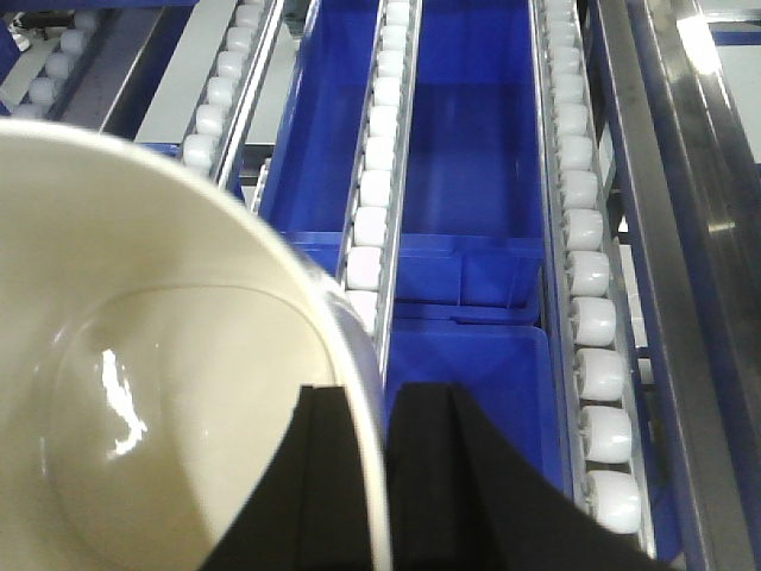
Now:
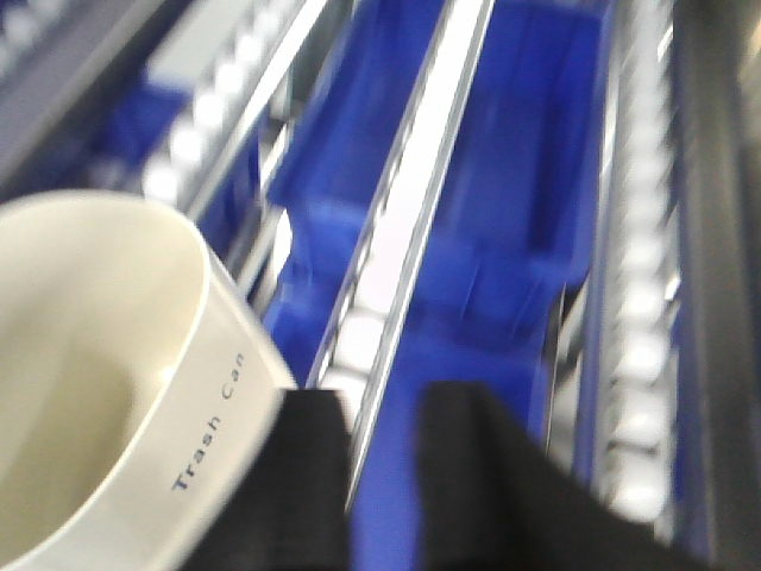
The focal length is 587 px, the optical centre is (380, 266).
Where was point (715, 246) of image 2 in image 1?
[652, 206]
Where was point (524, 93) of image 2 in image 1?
[477, 81]
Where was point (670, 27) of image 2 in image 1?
[579, 12]
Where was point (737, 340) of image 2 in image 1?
[683, 287]
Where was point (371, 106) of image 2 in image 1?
[336, 126]
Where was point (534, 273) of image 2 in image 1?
[513, 253]
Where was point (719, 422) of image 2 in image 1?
[677, 363]
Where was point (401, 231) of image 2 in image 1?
[372, 257]
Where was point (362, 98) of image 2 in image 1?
[326, 121]
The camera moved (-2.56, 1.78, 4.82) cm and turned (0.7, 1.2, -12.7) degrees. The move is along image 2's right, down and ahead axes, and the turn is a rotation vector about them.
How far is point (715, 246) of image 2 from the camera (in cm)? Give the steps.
In image 1: (652, 206)
Lens distortion: small
Corrected for the turn = (652, 206) rotated by (-0.7, -1.2, 12.7) degrees = (643, 273)
Parallax in x = 643 - 715 = -72 px
Pixels from centre = 643 - 380 = 263 px
Depth = (focal length * move right - pixels from centre * move ahead) / parallax = (587 * (-2.56) - 263 * 4.82) / (-72) = (-1502.72 - 1267.66) / (-72) = -2770.38 / (-72) = 38.5 cm
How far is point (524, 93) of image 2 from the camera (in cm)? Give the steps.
In image 1: (477, 81)
Lens distortion: small
Corrected for the turn = (477, 81) rotated by (-0.7, -1.2, 12.7) degrees = (501, 114)
Parallax in x = 501 - 524 = -23 px
Pixels from centre = 501 - 380 = 121 px
Depth = (focal length * move right - pixels from centre * move ahead) / parallax = (587 * (-2.56) - 121 * 4.82) / (-23) = (-1502.72 - 583.22) / (-23) = -2085.94 / (-23) = 90.7 cm
